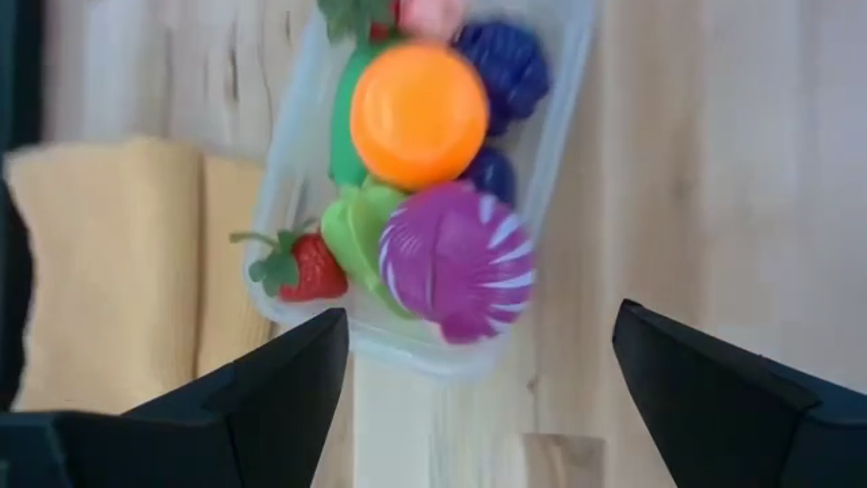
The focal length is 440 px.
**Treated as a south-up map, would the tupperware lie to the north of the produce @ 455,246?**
yes

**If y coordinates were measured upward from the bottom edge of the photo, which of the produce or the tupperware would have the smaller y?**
the tupperware

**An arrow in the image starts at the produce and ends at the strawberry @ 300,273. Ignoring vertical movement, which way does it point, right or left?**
left

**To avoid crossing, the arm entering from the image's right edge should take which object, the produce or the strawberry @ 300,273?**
the produce

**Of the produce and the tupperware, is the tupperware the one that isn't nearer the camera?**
yes

